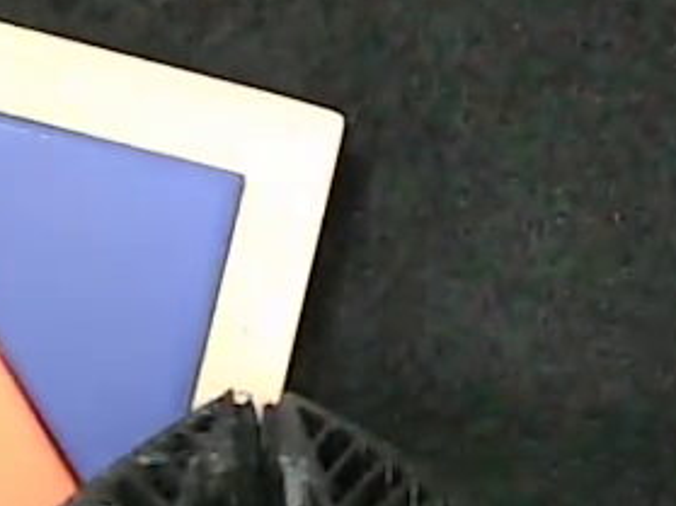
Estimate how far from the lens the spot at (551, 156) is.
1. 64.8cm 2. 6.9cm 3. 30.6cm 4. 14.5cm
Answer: 4. 14.5cm
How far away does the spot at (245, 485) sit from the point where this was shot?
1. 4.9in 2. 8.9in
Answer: 1. 4.9in
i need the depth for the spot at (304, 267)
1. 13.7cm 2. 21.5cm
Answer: 1. 13.7cm
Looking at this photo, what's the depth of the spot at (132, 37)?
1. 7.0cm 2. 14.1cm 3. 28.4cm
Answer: 2. 14.1cm
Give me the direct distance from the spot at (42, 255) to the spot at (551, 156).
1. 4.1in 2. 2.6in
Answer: 2. 2.6in
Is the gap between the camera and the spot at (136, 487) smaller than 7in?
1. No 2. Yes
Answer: 2. Yes
